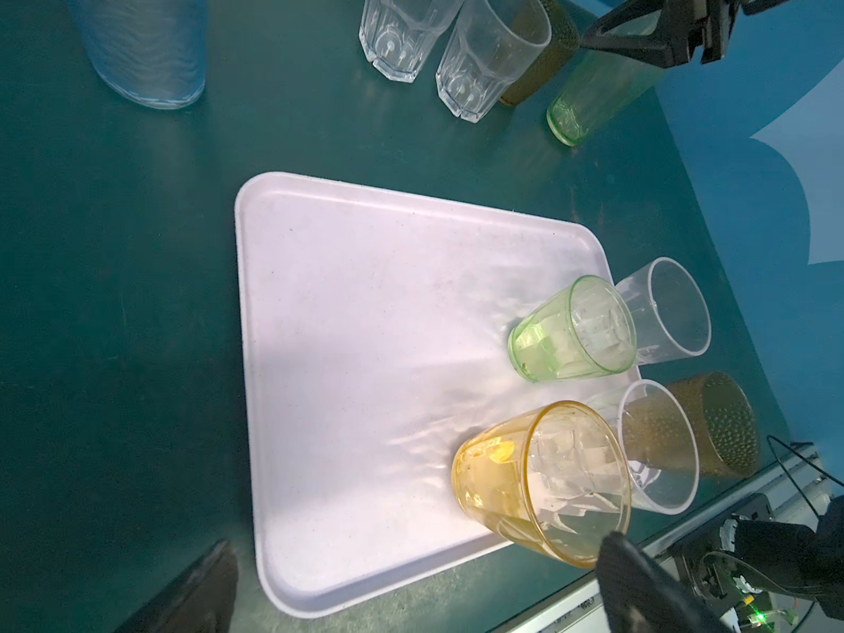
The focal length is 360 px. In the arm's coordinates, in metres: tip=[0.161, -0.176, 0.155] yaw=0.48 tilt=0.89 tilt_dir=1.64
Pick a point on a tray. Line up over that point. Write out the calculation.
Tray: at (390, 284)
Spot straight below the gripper: (308, 508)
Gap right in the image ≈ 0.049 m
Gap up in the image ≈ 0.149 m
Image right, in the arm's axes = (cos(yaw), sin(yaw)) = (cos(0.48), sin(0.48)) = (0.887, 0.462)
Image up, in the arm's axes = (-sin(yaw), cos(yaw)) = (-0.462, 0.887)
Move = gap right × image right + gap up × image up = 0.049 × (0.887, 0.462) + 0.149 × (-0.462, 0.887) = (-0.025, 0.155) m
New position = tip + move = (0.161, -0.176) + (-0.025, 0.155) = (0.136, -0.021) m
Length of the move = √((-0.025)² + 0.155²) = 0.157 m
Lined up already (within 0.02 m)? 0.157 ≥ 0.02, so no
